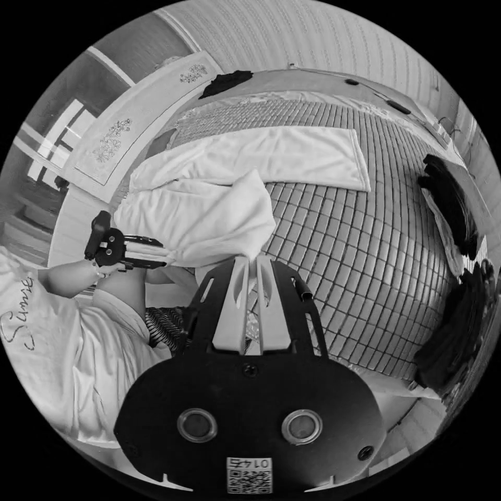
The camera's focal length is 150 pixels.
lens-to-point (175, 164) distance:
44.2 centimetres
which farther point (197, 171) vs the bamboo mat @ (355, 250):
point (197, 171)
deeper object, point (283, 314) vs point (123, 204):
point (123, 204)
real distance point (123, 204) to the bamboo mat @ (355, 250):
94.1 centimetres
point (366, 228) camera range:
23.6 centimetres
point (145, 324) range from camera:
35.7 centimetres
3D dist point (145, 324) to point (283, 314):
48.6 centimetres
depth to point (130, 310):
32.0 centimetres
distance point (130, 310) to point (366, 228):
62.6 centimetres
